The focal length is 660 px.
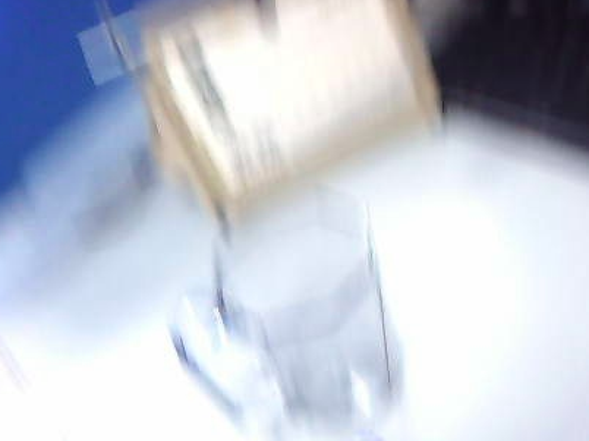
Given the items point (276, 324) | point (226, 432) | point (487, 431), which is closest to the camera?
point (487, 431)

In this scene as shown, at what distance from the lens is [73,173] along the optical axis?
1.814 feet

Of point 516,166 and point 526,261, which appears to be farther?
point 516,166

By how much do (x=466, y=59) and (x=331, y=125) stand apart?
10.9 centimetres

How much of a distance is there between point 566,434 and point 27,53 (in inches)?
19.82

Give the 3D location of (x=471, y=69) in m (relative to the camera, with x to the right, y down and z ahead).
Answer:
(0.127, -0.109, 0.484)

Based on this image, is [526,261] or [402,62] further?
[402,62]

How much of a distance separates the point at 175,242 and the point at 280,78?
0.15 m

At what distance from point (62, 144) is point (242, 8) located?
23.3 centimetres

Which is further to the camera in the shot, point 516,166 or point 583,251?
point 516,166

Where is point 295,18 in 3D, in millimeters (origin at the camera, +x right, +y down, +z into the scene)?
(0, -143, 469)

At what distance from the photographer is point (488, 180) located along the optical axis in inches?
17.75

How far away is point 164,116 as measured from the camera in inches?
18.57

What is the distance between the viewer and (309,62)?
0.48 meters

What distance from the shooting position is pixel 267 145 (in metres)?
0.49

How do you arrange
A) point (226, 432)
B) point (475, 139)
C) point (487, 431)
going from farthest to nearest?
point (475, 139), point (226, 432), point (487, 431)

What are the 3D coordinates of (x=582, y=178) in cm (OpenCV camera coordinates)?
(18.1, -2.7, 42.8)

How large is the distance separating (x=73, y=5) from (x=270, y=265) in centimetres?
31.3

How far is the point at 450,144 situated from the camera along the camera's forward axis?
0.49 m

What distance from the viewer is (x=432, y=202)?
1.481ft

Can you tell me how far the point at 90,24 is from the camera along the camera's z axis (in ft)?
1.97

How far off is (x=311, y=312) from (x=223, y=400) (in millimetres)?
75

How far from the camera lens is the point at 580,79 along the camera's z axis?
435 mm
